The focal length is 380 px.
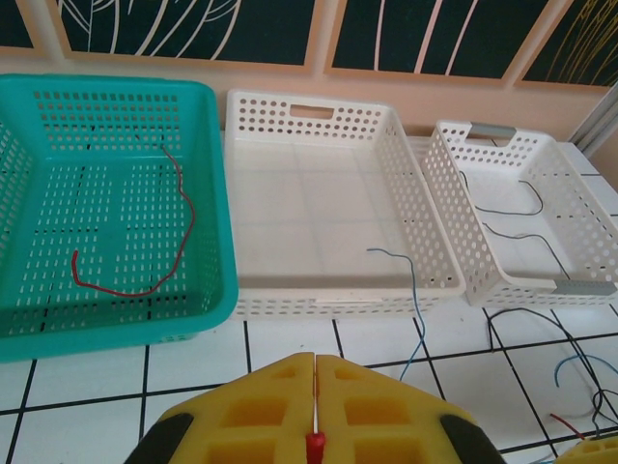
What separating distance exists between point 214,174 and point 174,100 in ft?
0.549

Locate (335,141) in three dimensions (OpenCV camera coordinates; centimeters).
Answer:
(4.6, -15.1, 62.3)

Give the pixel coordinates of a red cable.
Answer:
(316,448)

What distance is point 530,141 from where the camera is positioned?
62.1 centimetres

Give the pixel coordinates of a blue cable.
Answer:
[414,291]

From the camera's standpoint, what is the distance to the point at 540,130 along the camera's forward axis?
0.769m

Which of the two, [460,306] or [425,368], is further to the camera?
[460,306]

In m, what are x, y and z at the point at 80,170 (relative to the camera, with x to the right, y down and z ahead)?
(-0.303, -0.085, 0.507)

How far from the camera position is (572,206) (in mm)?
569

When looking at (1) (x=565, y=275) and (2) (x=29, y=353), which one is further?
(1) (x=565, y=275)

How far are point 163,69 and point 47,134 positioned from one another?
173 millimetres

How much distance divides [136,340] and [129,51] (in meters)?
0.400

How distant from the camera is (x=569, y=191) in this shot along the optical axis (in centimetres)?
57.4

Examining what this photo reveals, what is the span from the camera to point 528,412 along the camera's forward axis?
1.338 ft

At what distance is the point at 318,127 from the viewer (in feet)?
1.969

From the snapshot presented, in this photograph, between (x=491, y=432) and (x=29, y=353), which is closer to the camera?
(x=29, y=353)

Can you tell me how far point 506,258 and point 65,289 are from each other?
1.833ft

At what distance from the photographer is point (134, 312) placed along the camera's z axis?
1.309 feet

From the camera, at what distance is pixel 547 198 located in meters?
0.612

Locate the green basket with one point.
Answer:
(208, 203)
